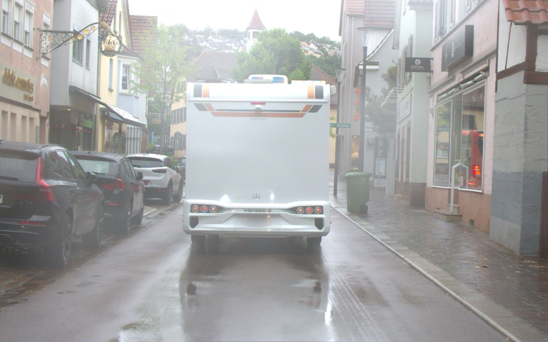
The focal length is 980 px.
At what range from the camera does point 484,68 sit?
805 inches

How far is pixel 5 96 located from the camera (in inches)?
1117

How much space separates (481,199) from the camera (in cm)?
2030

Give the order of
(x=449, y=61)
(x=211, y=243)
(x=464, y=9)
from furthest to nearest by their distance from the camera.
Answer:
(x=449, y=61) → (x=464, y=9) → (x=211, y=243)

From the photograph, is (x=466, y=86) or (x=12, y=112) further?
(x=12, y=112)

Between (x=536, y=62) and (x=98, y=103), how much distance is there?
2882 cm

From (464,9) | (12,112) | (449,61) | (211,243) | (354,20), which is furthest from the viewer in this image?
(354,20)

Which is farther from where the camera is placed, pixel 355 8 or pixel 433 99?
pixel 355 8

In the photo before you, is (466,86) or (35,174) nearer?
(35,174)

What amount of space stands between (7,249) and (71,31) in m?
22.2

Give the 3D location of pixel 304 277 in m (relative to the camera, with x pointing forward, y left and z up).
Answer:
(14.54, -0.45, -1.57)

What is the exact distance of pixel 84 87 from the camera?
1463 inches

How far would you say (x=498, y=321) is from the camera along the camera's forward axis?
8.85 m

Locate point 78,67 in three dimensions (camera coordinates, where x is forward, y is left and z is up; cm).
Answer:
(3684, 737, 386)

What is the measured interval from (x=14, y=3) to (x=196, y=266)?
692 inches

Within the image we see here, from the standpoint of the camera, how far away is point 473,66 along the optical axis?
22.1 metres

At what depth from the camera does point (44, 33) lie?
3322 centimetres

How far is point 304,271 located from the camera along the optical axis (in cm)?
1454

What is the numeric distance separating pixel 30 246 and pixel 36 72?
67.1ft

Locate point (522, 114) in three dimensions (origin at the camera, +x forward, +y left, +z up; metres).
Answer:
(15.80, -4.01, 0.91)

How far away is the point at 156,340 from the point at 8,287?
13.1 ft

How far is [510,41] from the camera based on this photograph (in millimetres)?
16805

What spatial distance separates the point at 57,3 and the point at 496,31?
65.9ft
